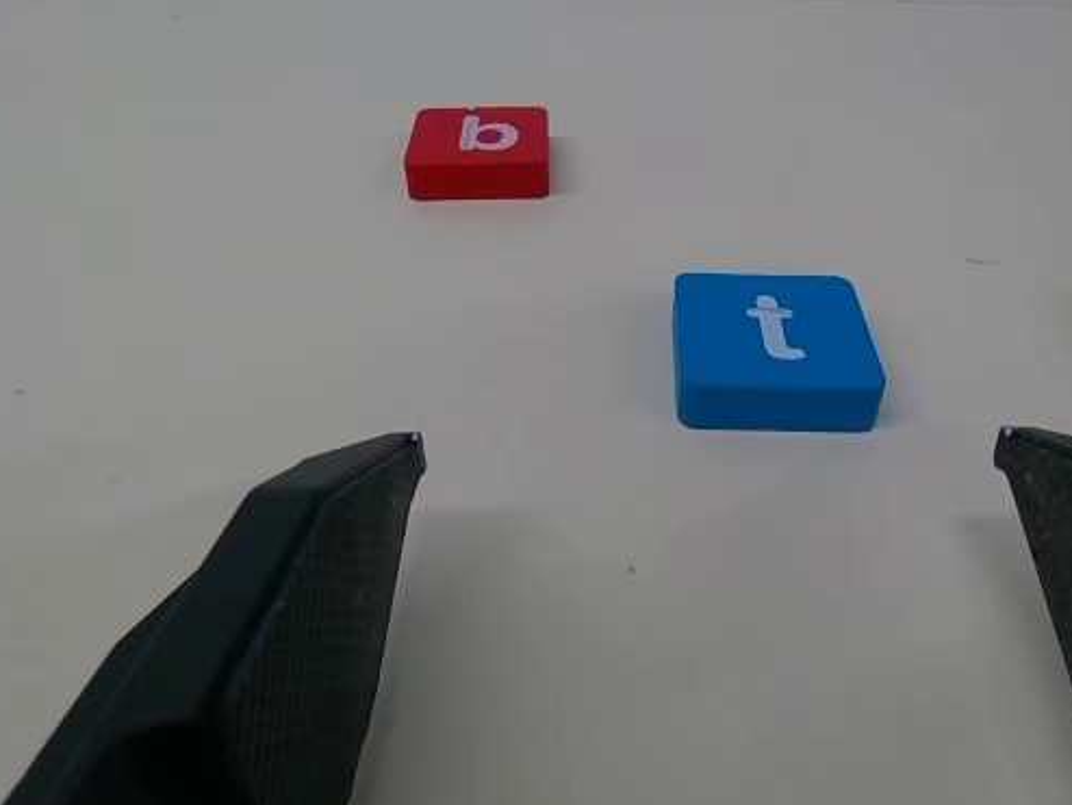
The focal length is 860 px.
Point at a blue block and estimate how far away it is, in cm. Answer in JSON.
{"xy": [773, 348], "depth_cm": 13.0}
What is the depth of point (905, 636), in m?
0.101
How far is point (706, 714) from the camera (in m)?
0.093
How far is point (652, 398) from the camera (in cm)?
13.3
